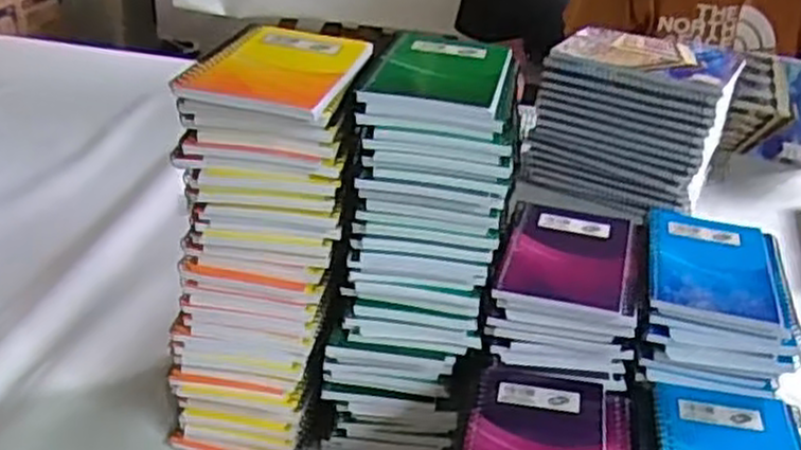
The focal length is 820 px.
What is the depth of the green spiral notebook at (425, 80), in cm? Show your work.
Edge pixels: (373, 67), (505, 86)
Physical size ≈ 8.4 cm
Apparent size = √((505 − 373)² + (86 − 67)²) = 133 px
Depth = focal length × physical size / apparent size = 820 × 8.4 / 133 = 51.8 cm
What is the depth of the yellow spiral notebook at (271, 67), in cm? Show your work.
Edge pixels: (170, 86), (372, 45)
Physical size ≈ 12.3 cm
Apparent size = √((372 − 170)² + (86 − 45)²) = 206 px
Depth = focal length × physical size / apparent size = 820 × 12.3 / 206 = 49.0 cm
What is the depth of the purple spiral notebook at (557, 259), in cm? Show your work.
Edge pixels: (505, 248), (637, 270)
Physical size ≈ 9.2 cm
Apparent size = √((637 − 505)² + (270 − 248)²) = 134 px
Depth = focal length × physical size / apparent size = 820 × 9.2 / 134 = 56.3 cm
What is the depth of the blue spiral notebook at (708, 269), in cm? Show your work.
Edge pixels: (650, 211), (783, 327)
Physical size ≈ 12.1 cm
Apparent size = √((783 − 650)² + (327 − 211)²) = 176 px
Depth = focal length × physical size / apparent size = 820 × 12.1 / 176 = 56.4 cm
